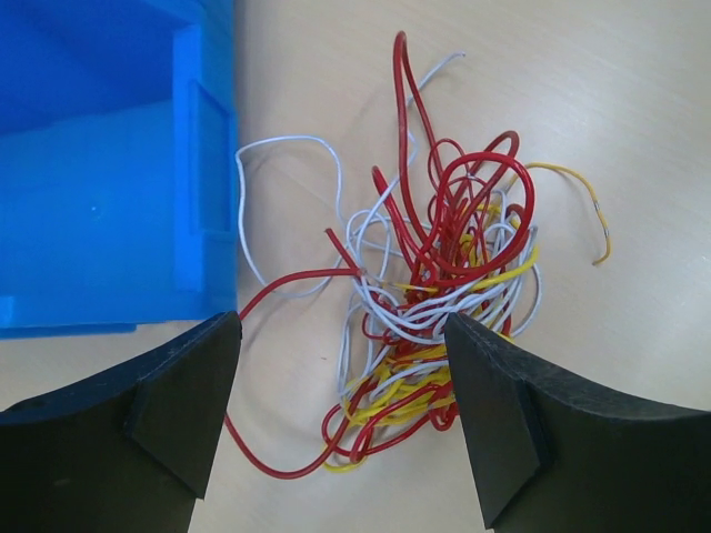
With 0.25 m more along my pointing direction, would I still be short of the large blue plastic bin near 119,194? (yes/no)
No

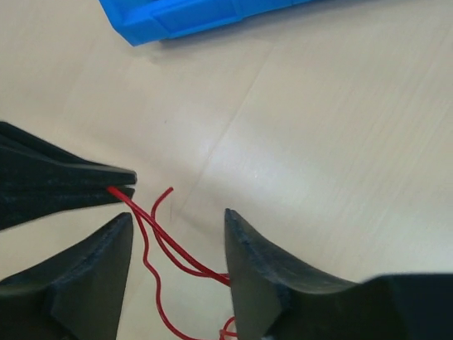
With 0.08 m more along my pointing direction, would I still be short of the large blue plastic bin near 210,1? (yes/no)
Yes

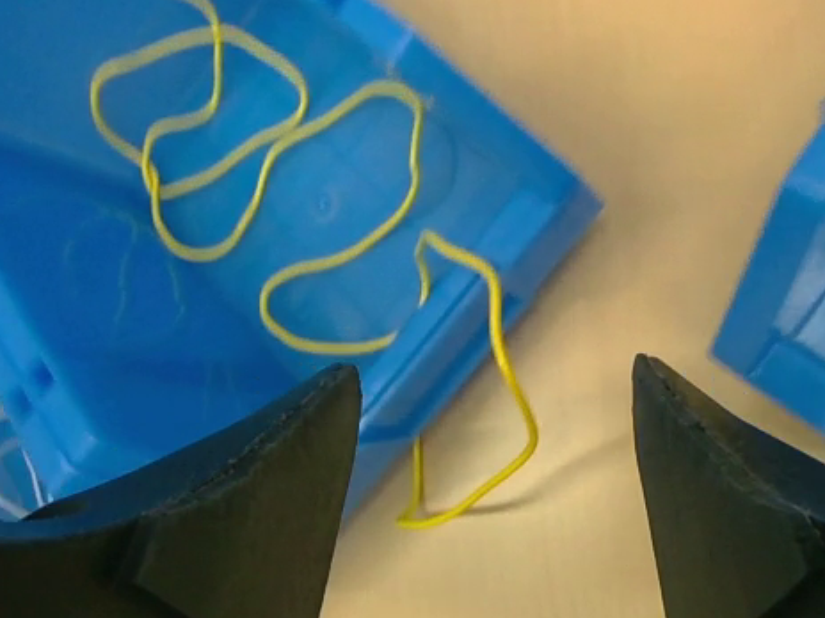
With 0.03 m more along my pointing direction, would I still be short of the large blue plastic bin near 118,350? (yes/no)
Yes

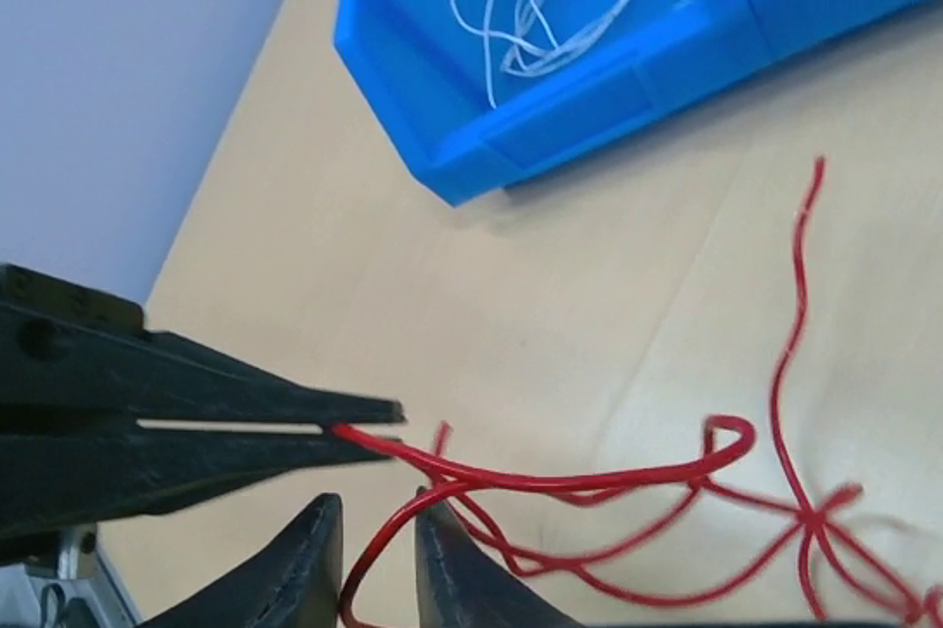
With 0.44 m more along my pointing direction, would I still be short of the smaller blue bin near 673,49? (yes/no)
No

